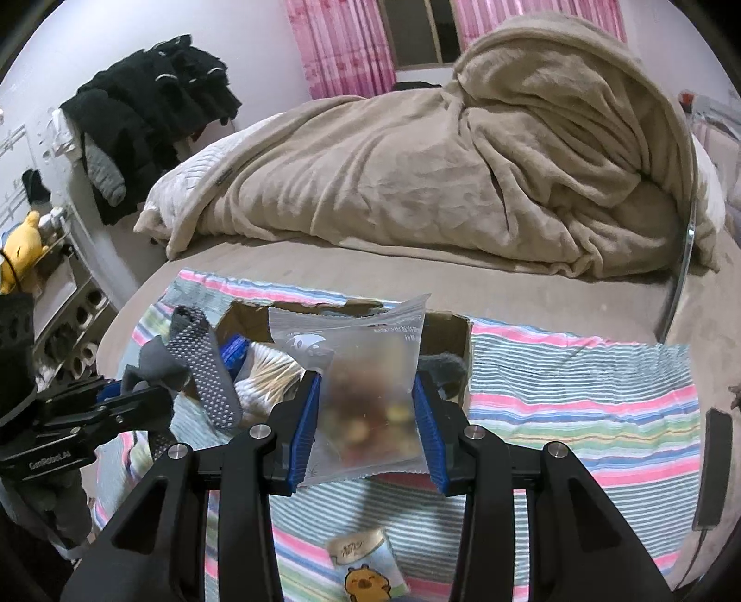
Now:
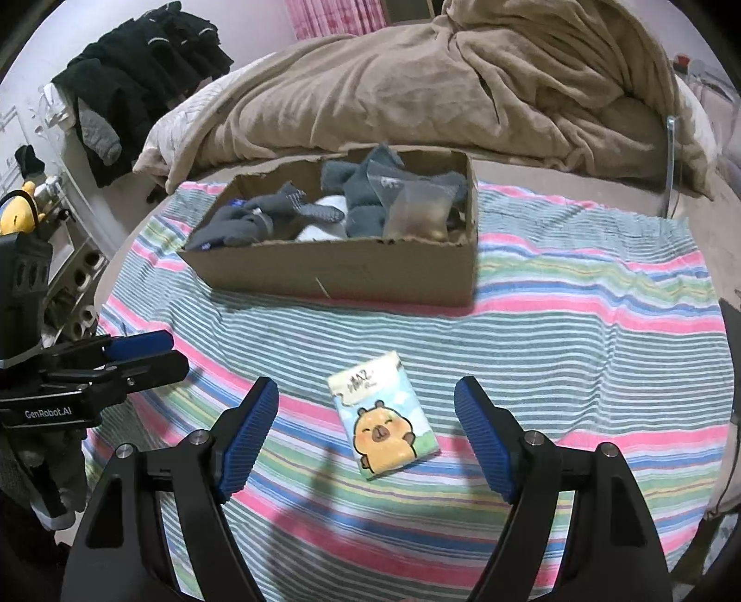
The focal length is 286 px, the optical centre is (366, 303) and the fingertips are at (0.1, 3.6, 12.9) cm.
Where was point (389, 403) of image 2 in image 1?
[373, 566]
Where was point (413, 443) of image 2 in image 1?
[389, 591]
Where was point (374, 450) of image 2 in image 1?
[360, 593]
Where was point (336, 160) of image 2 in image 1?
[334, 311]
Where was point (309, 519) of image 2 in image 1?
out of view
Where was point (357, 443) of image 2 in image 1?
[347, 588]
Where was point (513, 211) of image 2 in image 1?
[511, 361]
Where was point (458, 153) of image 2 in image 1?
[459, 321]
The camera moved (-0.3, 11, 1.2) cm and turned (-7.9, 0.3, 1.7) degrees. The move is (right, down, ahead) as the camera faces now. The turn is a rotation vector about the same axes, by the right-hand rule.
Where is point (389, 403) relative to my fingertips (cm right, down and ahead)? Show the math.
Same point in image 1: (373, 566)
Lens distortion: too large to triangulate
Estimated depth ≈ 14.9 cm
Right of the camera ≈ 1.3 cm
Down from the camera ≈ 5.5 cm
From the fingertips = (right, down, depth) − fingertips = (1.3, 5.5, 14.9) − (0.1, 3.6, 12.9) = (1.2, 1.9, 2.0) cm
Is that point where the fingertips would close? no
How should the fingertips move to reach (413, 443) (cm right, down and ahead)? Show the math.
Same point in image 1: (389, 591)
Lens distortion: too large to triangulate
Estimated depth ≈ 13.7 cm
Right of the camera ≈ 2.5 cm
Down from the camera ≈ 7.4 cm
From the fingertips = (right, down, depth) − fingertips = (2.5, 7.4, 13.7) − (0.1, 3.6, 12.9) = (2.4, 3.8, 0.8) cm
Is that point where the fingertips would close? no
